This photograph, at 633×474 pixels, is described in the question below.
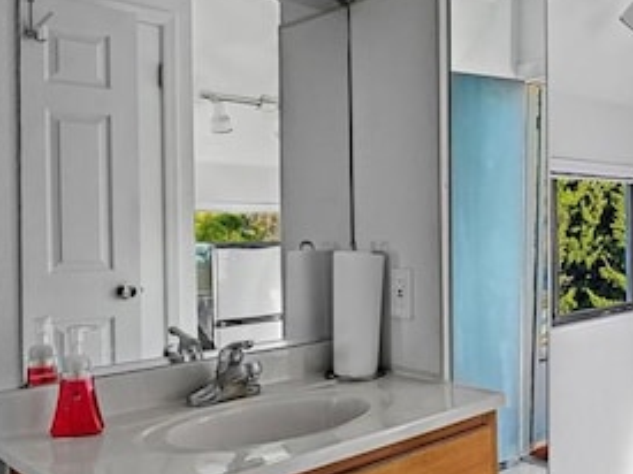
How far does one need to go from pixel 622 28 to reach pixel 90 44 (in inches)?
60.2

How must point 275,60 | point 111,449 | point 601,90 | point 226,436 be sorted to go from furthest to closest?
1. point 601,90
2. point 275,60
3. point 226,436
4. point 111,449

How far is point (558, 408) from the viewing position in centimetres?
234

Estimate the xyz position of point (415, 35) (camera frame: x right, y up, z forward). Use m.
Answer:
(0.24, 0.48, 1.82)

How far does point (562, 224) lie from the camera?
2561 mm

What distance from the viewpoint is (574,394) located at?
2408 millimetres

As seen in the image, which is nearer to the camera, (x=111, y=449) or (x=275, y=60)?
(x=111, y=449)

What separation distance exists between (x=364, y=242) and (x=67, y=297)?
2.29 ft

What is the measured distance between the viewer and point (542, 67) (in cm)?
194

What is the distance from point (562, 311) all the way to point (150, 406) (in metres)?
1.47

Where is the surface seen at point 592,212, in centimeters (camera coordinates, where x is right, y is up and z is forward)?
(100, 9, 267)

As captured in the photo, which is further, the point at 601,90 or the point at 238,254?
the point at 601,90

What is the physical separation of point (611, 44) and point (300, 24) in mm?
1029

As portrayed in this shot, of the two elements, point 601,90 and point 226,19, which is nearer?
point 226,19

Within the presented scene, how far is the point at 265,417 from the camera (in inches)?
64.7

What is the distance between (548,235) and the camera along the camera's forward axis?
1.99m

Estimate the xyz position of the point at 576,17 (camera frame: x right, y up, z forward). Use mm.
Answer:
(756, 642, 2139)

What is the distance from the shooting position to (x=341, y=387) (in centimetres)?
177

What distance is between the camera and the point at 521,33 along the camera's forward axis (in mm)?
1909

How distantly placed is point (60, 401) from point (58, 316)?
0.60 feet

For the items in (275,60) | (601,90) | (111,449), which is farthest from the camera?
(601,90)

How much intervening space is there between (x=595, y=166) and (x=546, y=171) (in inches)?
23.9

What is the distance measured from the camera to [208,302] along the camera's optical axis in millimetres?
1769
